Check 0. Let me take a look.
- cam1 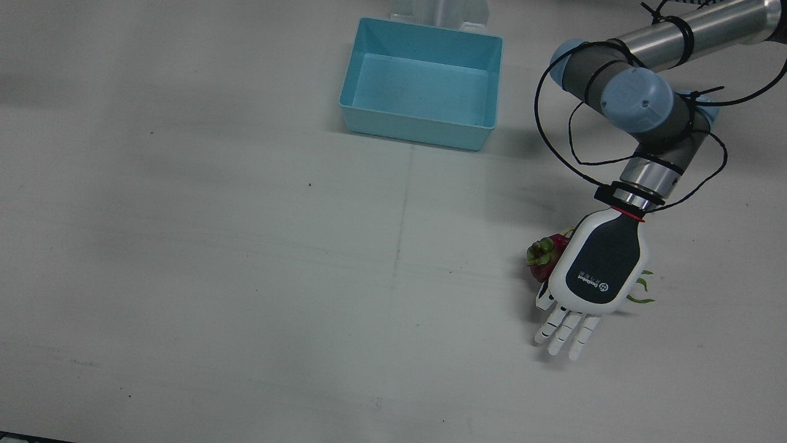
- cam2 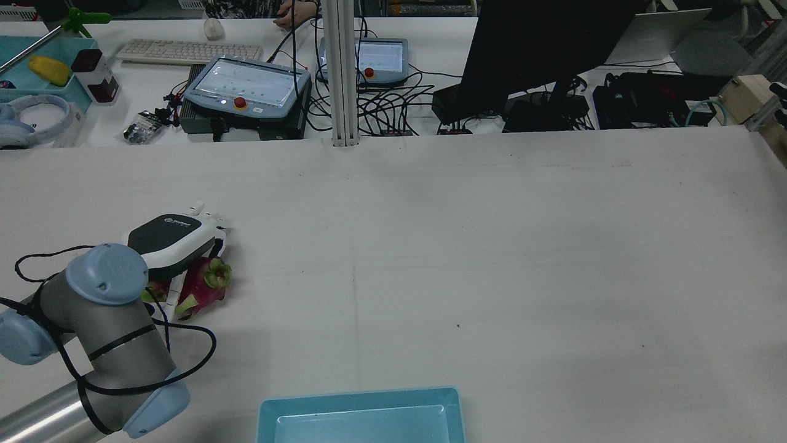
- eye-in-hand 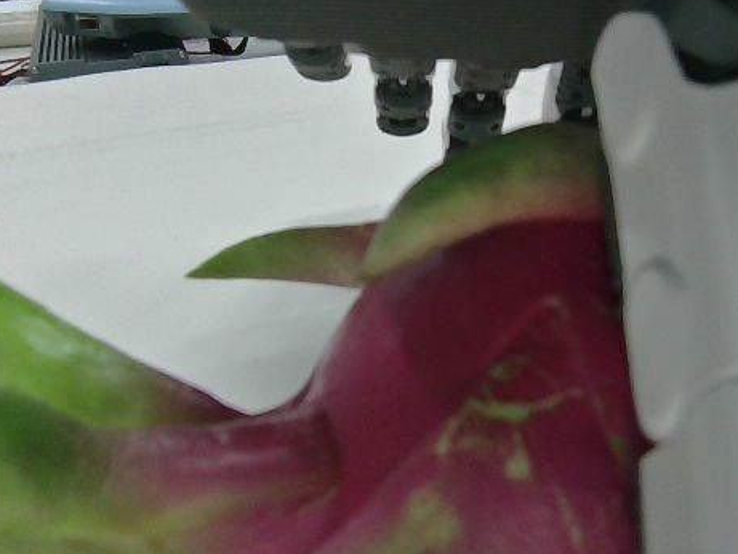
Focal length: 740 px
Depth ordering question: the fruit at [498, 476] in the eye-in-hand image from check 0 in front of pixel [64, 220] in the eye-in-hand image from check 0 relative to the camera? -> yes
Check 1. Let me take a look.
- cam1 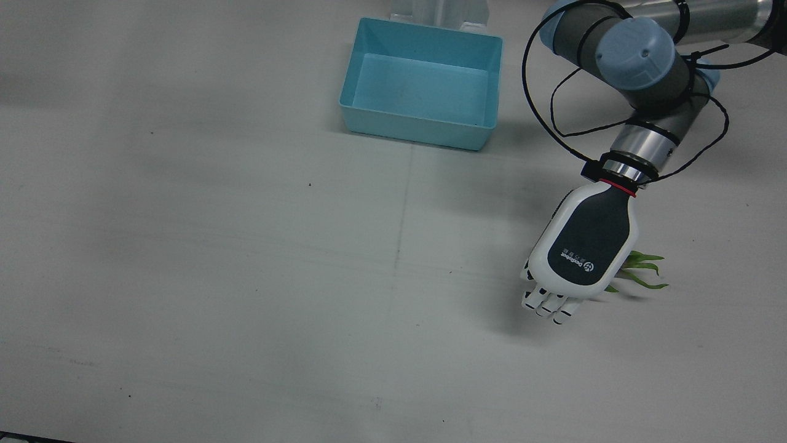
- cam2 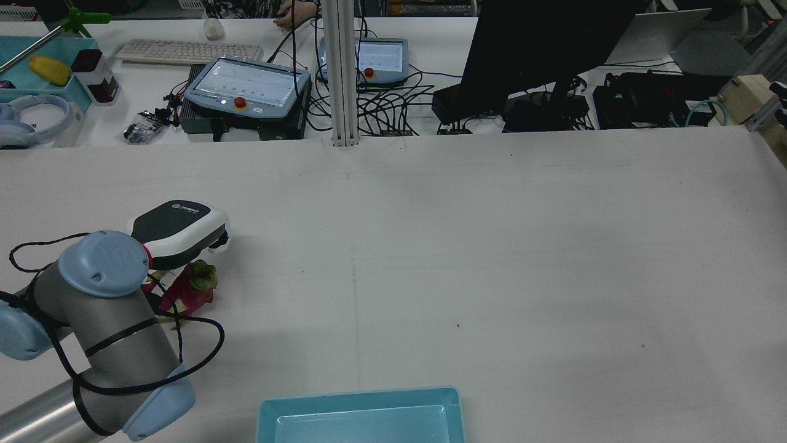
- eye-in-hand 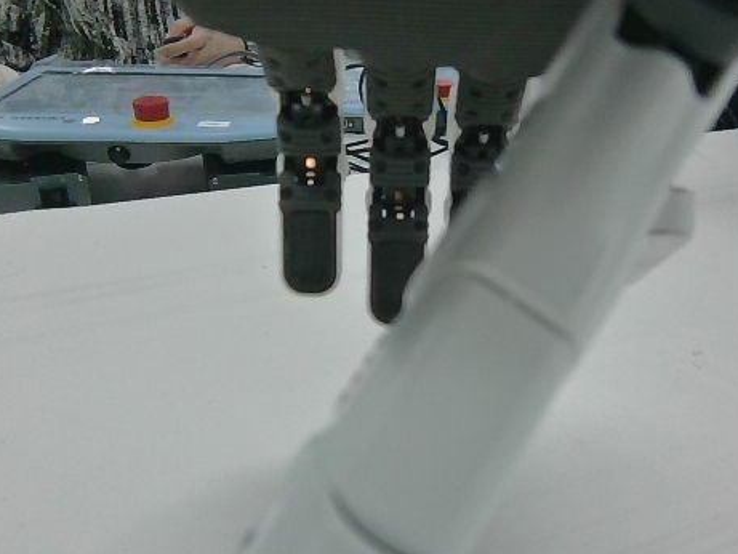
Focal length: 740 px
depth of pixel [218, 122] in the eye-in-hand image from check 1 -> 624 millimetres
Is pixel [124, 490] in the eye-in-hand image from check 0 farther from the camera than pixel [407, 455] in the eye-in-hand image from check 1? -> yes
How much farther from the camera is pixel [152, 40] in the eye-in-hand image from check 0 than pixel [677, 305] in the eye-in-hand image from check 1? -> 191 millimetres
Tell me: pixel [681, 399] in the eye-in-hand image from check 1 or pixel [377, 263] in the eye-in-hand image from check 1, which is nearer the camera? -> pixel [377, 263] in the eye-in-hand image from check 1
